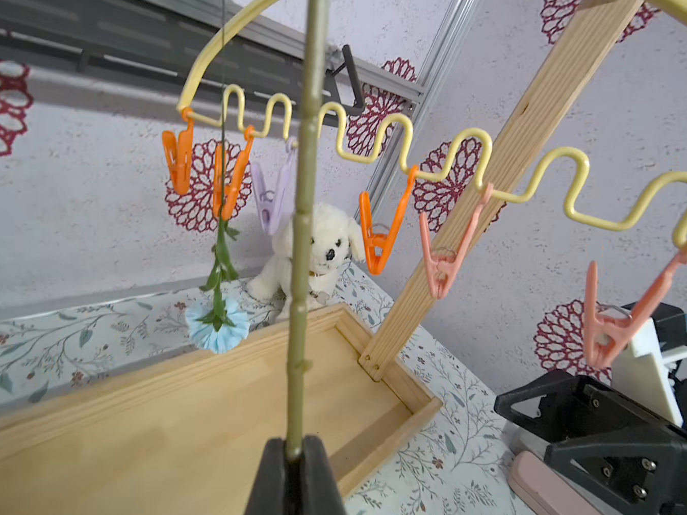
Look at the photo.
Depth-wise, how much farther is the spot at pixel (83, 212) than the spot at pixel (677, 434)?
(a) 8.1cm
(b) 62.2cm
(c) 31.5cm
(d) 16.0cm
Answer: (d)
Of the two, the spot at pixel (189, 510) and the spot at pixel (385, 479), which one is farther back?
(a) the spot at pixel (189, 510)
(b) the spot at pixel (385, 479)
Answer: (b)
How far does the camera sit from the spot at pixel (569, 73)?
(a) 40.2cm
(b) 21.7cm
(c) 138.4cm
(d) 74.6cm
Answer: (a)
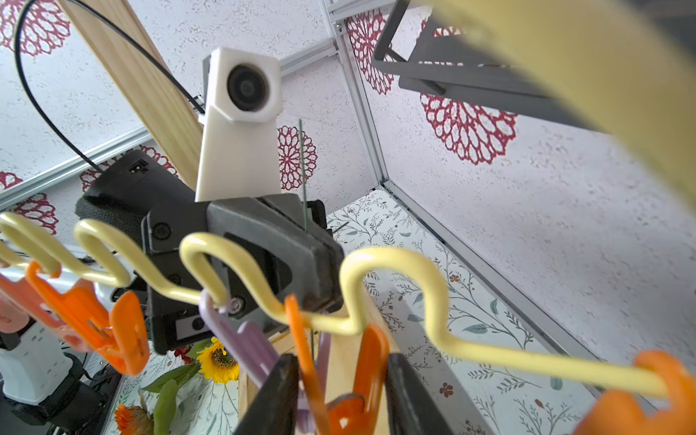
Of the two, the spot at pixel (299, 288) and the spot at pixel (440, 380), which one is farther back?
(a) the spot at pixel (299, 288)
(b) the spot at pixel (440, 380)
Answer: (b)
How far does the camera sit from the spot at pixel (249, 33)?
(a) 61.6cm
(b) 41.5cm
Answer: (a)
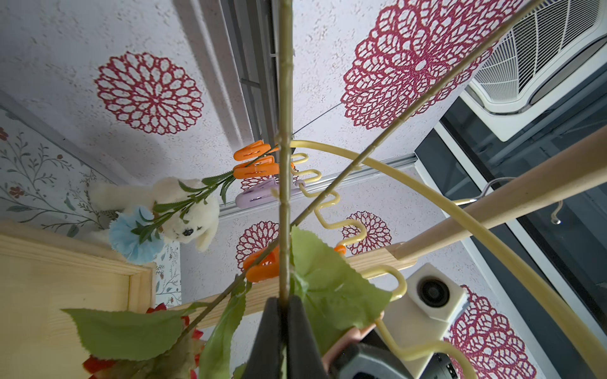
Of the two, the spot at pixel (87, 106) and the spot at pixel (229, 234), which one is farther back?
(a) the spot at pixel (229, 234)
(b) the spot at pixel (87, 106)
Answer: (a)
How far does the camera sit from the spot at pixel (378, 64)?
(a) 29.1cm
(b) 18.1cm
(c) 46.8cm
(d) 11.3cm
Answer: (c)
